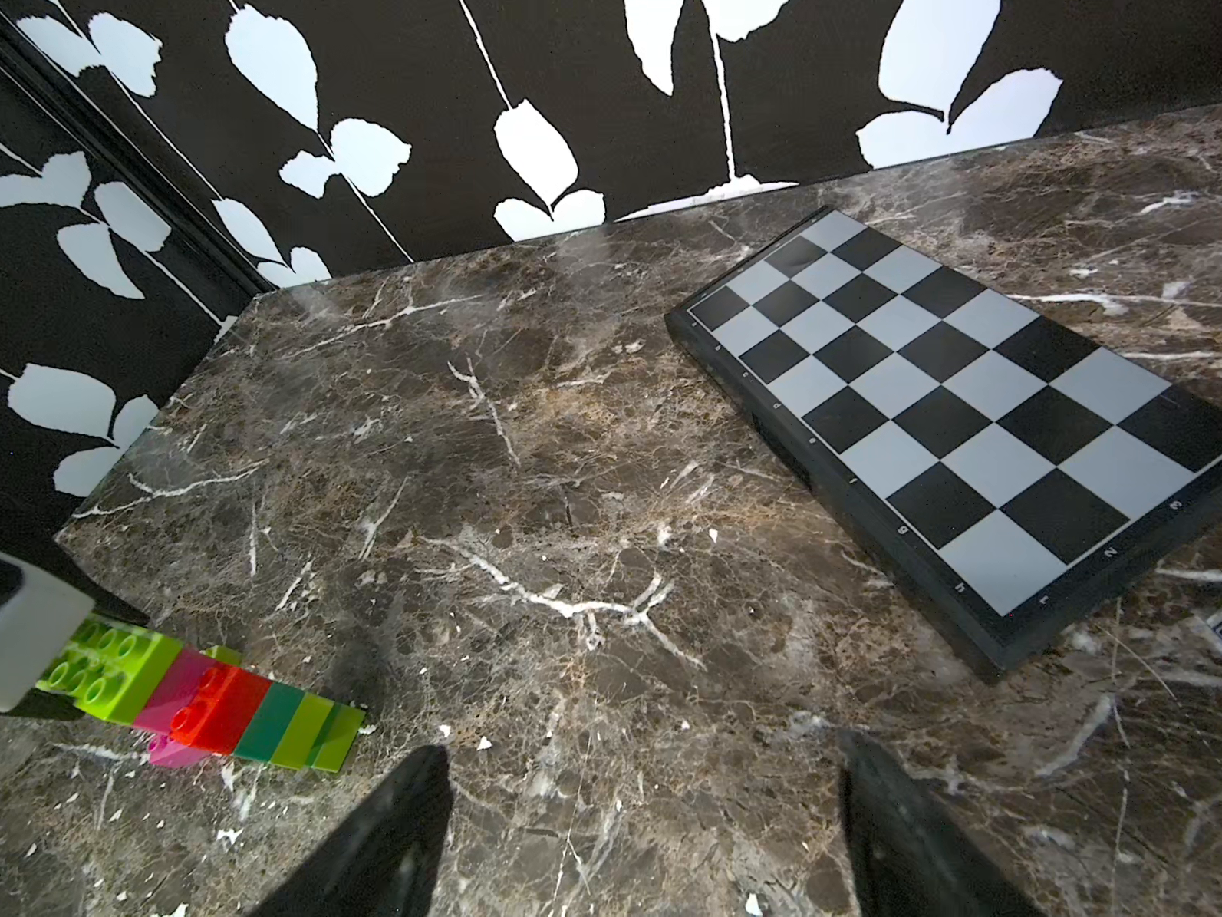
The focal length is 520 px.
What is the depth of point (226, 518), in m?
0.474
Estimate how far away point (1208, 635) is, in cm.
20.3
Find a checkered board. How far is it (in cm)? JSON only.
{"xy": [1017, 464], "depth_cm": 23.4}
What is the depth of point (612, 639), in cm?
28.7
